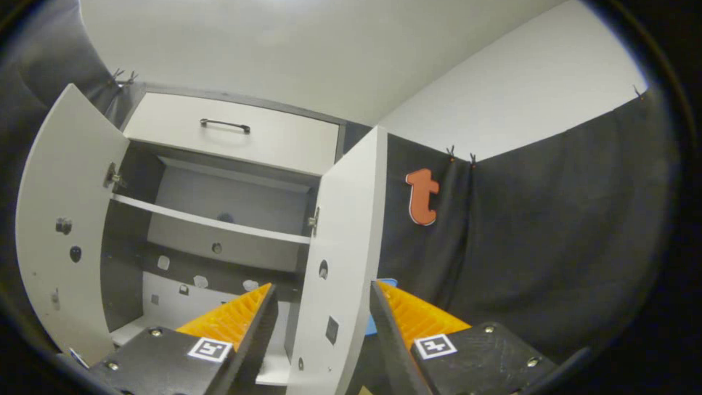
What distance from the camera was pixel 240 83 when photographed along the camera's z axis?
1858 millimetres

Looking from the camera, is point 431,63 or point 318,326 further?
point 431,63

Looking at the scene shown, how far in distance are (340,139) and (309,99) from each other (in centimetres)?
207.0

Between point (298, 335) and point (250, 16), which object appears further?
point (250, 16)

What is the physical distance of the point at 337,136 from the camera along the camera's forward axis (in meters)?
0.538

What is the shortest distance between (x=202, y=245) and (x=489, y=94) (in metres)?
1.947

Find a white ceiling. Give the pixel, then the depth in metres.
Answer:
(305, 29), 1.374 metres

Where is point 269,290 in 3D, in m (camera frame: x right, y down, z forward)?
(-0.049, 0.067, 0.130)

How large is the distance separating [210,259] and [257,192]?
28.0cm

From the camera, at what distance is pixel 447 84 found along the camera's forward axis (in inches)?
71.08

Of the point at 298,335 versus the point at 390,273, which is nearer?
the point at 298,335

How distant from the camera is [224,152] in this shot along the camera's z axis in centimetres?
41.8

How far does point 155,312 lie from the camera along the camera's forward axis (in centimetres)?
46.8

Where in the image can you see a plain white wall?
[531,87]

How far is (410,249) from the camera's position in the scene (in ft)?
2.864

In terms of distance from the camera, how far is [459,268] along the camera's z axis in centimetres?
91.3

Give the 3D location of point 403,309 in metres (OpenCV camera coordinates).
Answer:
(0.031, 0.069, 0.112)

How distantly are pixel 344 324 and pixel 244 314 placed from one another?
0.171 metres

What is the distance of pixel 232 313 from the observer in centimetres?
9.6
